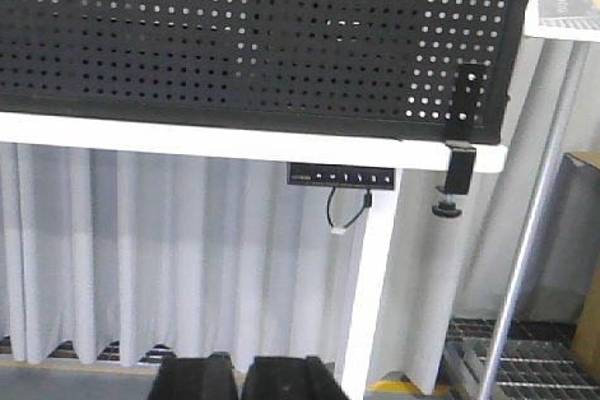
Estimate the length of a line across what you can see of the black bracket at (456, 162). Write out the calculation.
Actual size ≈ 18.4 cm
Endpoints: (448, 216), (472, 64)
Size in pixels = √((472 - 448)² + (216 - 64)²) = 154 px
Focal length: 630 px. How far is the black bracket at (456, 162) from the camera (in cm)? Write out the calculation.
Depth = focal length · actual size / size in pixels = 630 · 18.4 / 154 = 75.3 cm
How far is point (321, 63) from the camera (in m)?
0.739
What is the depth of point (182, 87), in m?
0.748
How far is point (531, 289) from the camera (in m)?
1.844
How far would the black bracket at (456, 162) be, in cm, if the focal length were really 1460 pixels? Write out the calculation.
Depth = focal length · actual size / size in pixels = 1460 · 18.4 / 154 = 174.4 cm
